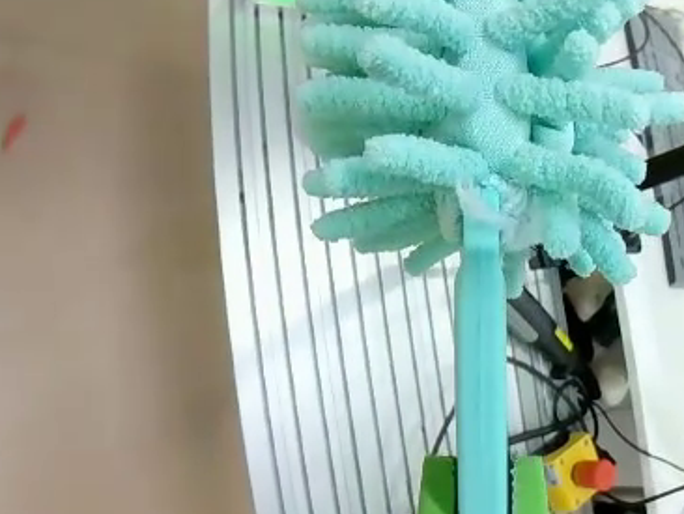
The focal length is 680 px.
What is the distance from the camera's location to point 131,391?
1.512ft

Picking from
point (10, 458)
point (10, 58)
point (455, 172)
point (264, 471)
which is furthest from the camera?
point (264, 471)

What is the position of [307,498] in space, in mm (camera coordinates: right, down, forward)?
(-39, 238, 648)

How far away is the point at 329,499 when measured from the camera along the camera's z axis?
0.658 meters

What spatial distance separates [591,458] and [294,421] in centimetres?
37.4

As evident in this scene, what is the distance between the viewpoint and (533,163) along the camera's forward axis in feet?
0.354

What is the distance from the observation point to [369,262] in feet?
2.456

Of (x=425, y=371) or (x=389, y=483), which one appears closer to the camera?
(x=389, y=483)

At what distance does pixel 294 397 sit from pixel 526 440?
312 mm

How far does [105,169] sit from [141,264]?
0.076 metres

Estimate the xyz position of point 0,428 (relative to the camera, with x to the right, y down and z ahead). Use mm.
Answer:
(-234, 109, 411)

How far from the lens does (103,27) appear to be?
506mm

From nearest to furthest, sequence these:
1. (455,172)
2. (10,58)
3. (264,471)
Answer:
1. (455,172)
2. (10,58)
3. (264,471)

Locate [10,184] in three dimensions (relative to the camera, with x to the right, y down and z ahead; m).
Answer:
(-0.239, -0.055, 0.449)

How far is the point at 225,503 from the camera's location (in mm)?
473

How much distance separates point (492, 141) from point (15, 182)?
0.431 metres

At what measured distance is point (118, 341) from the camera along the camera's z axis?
465 millimetres

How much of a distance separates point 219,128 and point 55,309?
1.007ft

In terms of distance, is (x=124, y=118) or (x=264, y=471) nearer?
(x=124, y=118)

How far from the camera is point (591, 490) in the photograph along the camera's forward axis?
0.753 metres

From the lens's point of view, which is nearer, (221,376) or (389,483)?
(221,376)

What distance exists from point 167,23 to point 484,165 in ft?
1.608

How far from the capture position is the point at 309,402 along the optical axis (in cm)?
67.4
